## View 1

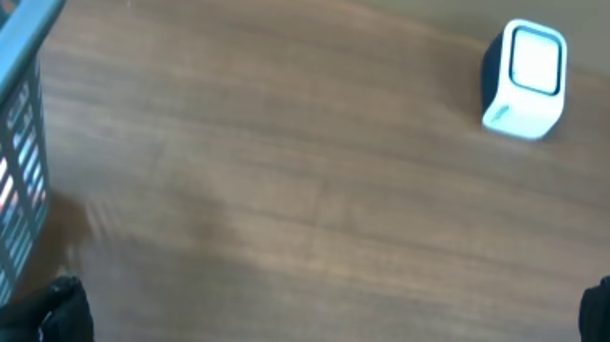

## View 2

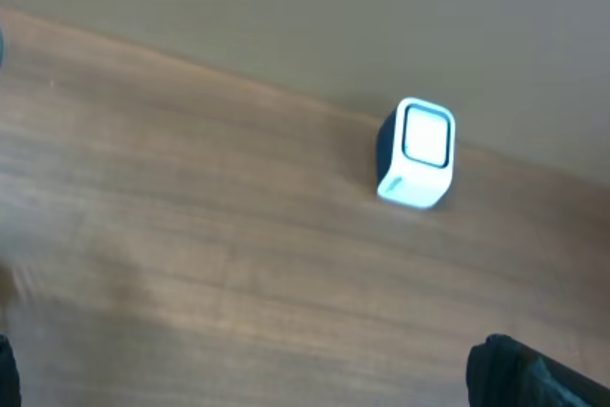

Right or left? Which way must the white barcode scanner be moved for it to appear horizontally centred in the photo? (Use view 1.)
Left.
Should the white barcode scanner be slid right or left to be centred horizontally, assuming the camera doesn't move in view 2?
Left.
